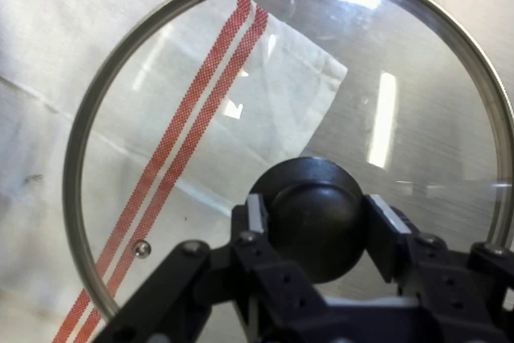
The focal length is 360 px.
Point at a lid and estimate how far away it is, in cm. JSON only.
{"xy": [241, 85], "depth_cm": 25.3}
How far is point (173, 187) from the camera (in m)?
0.268
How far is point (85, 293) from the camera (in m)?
0.287
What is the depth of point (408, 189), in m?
0.280
